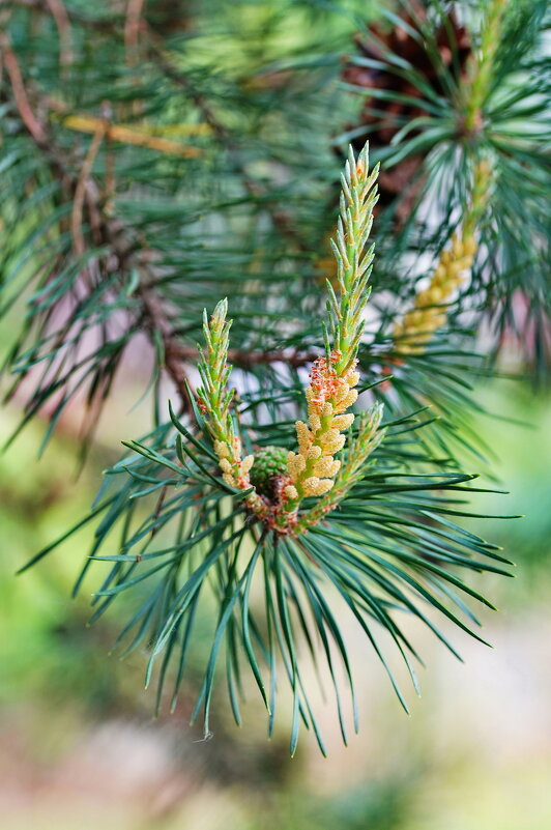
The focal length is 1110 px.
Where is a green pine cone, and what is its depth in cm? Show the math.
Pixel: (267, 468)
Edges: (259, 492), (277, 447)
Apparent size = sqrt((277 - 259)^2 + (492 - 447)^2) = 48 px
Physical size: about 1.2 cm
Distance from the camera = focal length * physical size / apparent size = 1110 * 1.2 / 48 = 27.8 cm
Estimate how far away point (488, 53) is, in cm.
33.0
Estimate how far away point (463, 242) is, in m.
0.32
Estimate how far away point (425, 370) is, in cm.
32.1
